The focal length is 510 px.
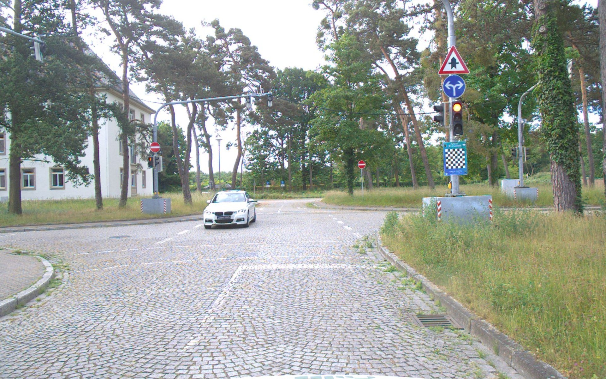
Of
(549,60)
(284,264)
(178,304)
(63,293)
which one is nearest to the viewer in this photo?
(178,304)

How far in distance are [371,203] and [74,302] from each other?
31270mm

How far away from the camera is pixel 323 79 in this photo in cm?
4301

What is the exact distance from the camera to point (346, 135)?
40.4 metres

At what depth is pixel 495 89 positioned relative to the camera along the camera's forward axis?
128 ft

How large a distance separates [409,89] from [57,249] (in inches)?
1240

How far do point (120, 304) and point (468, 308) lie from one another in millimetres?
4708

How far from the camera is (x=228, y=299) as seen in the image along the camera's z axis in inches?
283

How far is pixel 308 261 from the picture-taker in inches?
428

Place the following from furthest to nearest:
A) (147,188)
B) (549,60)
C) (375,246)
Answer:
(147,188) > (549,60) > (375,246)

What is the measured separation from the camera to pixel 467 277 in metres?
7.36

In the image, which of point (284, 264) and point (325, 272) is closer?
point (325, 272)

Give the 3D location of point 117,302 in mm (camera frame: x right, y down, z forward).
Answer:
(-2753, 1602, 7374)

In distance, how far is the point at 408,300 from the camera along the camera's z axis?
23.9ft

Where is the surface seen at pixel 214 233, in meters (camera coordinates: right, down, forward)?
(-3.44, 1.66, 18.68)

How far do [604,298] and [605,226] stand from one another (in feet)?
21.0

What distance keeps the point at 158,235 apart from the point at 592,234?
13.8 metres

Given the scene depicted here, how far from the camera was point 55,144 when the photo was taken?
83.2 ft

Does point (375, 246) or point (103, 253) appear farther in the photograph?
point (103, 253)

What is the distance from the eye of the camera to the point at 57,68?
2561 cm

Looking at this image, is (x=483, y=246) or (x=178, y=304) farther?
(x=483, y=246)

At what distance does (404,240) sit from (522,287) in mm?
5428

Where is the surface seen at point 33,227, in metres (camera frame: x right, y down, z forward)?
(-13.28, 1.90, 24.68)
